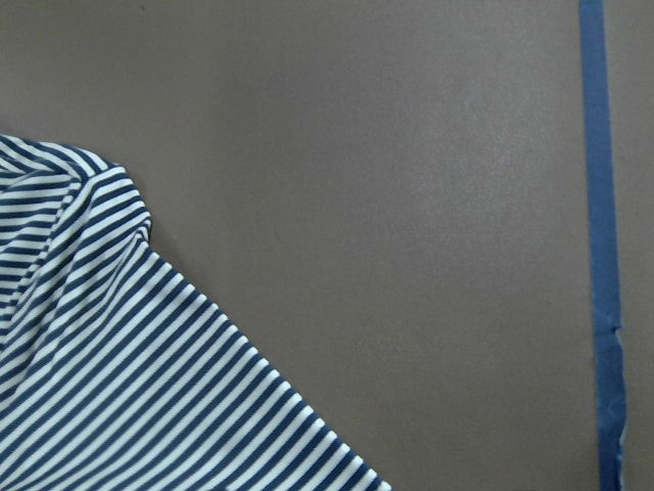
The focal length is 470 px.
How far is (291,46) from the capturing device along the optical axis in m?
0.23

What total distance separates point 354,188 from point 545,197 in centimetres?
7.7

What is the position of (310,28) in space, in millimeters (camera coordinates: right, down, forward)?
(-9, -103, 226)

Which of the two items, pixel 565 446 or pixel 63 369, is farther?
pixel 63 369

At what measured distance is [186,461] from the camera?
17.7 cm

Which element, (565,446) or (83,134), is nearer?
(565,446)

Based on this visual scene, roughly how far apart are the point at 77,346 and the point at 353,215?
0.12 meters

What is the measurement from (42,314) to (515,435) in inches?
7.41

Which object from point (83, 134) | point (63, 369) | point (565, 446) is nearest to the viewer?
point (565, 446)

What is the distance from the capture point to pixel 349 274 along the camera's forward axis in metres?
0.19

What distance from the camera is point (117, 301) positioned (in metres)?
0.19

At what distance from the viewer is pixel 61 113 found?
230mm

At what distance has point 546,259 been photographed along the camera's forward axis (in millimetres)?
184

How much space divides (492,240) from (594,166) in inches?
2.07

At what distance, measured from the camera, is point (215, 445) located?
0.582ft

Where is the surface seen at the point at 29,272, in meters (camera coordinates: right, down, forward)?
(-0.125, 0.012, 0.198)

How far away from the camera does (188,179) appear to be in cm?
21.2

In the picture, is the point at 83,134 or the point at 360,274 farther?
the point at 83,134

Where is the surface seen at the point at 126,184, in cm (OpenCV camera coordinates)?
(-8.9, -2.6, 20.8)

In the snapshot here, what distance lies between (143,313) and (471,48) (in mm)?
183

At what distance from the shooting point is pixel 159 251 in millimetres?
204

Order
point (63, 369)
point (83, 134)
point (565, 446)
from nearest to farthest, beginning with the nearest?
point (565, 446), point (63, 369), point (83, 134)

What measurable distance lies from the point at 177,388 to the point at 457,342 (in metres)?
0.11
